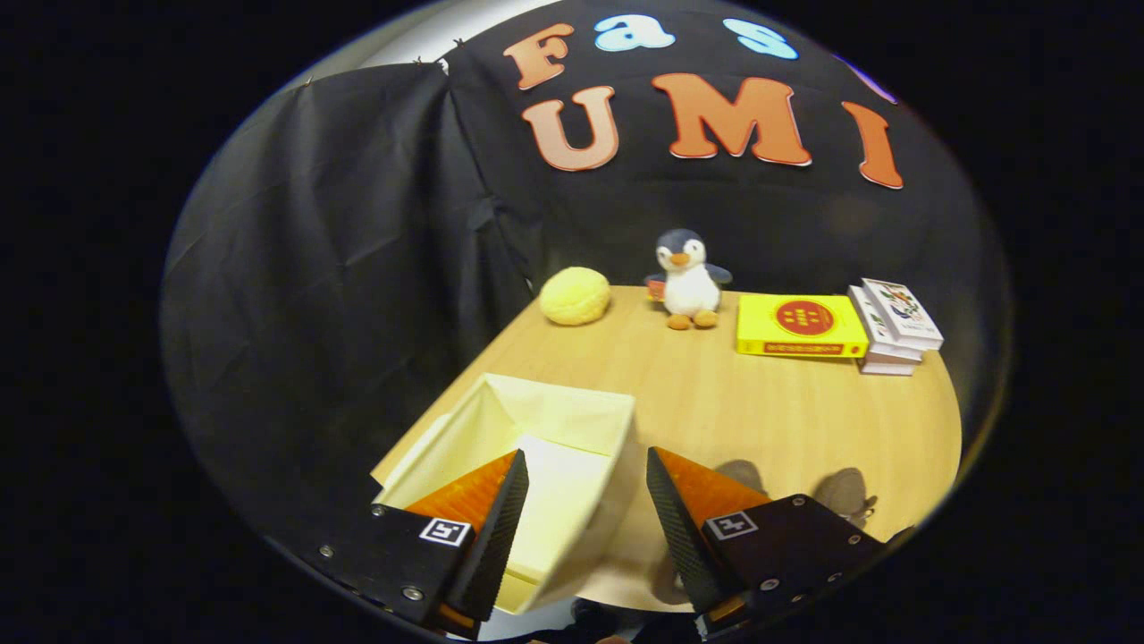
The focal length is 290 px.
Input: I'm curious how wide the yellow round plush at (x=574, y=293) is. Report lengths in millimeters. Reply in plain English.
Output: Width-wise, the yellow round plush at (x=574, y=293) comes in at 162 mm.
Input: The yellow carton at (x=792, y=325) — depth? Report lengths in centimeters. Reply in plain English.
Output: The estimated depth of the yellow carton at (x=792, y=325) from the camera is 45 cm.
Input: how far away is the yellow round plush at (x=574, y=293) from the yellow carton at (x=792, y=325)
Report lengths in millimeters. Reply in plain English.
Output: From the yellow carton at (x=792, y=325) to the yellow round plush at (x=574, y=293) it is 463 mm.
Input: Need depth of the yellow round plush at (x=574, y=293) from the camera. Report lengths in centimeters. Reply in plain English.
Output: In this image, the depth of the yellow round plush at (x=574, y=293) is roughly 64 cm.
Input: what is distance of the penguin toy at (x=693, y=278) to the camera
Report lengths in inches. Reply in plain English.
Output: In this image, the depth of the penguin toy at (x=693, y=278) is roughly 22 in.
